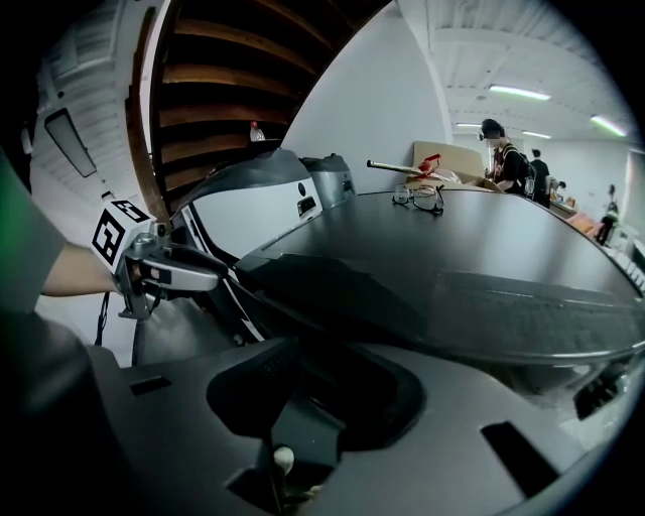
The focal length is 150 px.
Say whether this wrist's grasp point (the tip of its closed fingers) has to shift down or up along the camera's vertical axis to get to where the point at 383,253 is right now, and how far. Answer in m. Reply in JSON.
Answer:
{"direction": "up", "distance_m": 0.059}

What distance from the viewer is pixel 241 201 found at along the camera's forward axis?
38.9cm

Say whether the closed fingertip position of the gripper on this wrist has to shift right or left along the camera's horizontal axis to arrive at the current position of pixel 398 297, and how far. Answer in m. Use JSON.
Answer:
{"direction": "right", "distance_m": 0.065}

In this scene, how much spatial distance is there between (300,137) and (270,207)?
4.571ft

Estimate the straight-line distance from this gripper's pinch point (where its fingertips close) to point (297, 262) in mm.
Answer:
84

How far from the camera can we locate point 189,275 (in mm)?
160

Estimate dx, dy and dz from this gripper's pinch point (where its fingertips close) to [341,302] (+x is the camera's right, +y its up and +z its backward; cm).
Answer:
(2.2, 2.1, -0.3)

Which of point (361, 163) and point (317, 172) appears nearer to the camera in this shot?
point (317, 172)

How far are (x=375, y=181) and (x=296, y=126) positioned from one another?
977 mm

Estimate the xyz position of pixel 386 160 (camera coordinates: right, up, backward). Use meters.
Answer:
(0.573, 0.870, -1.138)

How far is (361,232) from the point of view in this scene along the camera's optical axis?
0.621 feet

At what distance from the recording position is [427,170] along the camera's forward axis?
590 millimetres

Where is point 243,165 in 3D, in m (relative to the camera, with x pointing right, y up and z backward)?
(-0.235, 0.284, -0.387)

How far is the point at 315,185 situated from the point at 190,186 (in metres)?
1.19

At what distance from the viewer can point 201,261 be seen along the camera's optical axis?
194 mm

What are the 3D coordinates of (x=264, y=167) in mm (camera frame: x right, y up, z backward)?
(-174, 282, -409)

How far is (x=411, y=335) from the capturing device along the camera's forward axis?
0.259 ft

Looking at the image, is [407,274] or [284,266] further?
[284,266]

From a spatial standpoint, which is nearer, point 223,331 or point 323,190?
point 323,190

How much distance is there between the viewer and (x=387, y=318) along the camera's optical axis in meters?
0.09

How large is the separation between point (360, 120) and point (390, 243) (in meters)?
1.49

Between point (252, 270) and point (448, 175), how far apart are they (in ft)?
2.96

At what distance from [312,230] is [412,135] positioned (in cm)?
140.3

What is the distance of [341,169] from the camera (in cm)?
101.3

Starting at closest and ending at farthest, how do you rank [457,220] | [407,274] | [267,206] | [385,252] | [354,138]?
[407,274] < [385,252] < [457,220] < [267,206] < [354,138]

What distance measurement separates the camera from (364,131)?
3.486ft

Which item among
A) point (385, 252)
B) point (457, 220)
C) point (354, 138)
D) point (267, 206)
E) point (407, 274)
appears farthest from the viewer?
point (354, 138)
